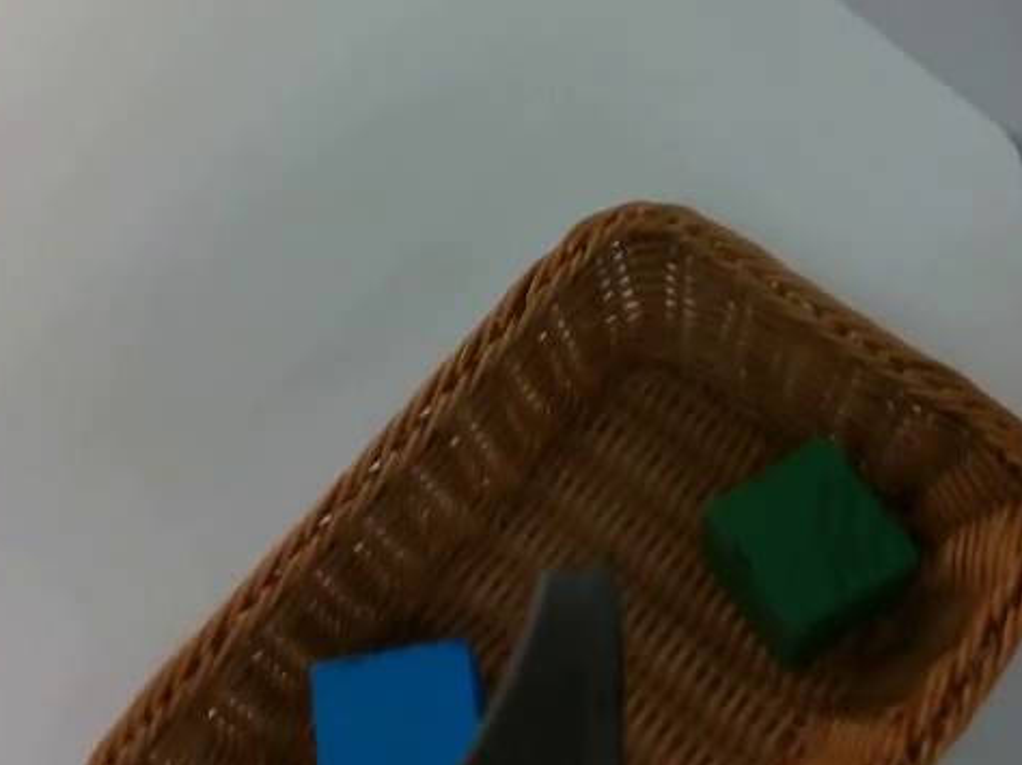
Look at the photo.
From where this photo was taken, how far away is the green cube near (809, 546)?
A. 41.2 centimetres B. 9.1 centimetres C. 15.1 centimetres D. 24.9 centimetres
A
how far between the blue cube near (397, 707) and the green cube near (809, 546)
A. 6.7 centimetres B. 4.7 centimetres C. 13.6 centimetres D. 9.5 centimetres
C
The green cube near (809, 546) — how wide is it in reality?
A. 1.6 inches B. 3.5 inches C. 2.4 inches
C
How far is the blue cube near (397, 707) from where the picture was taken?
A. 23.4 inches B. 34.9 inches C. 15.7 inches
C
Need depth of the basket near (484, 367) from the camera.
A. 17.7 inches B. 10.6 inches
A
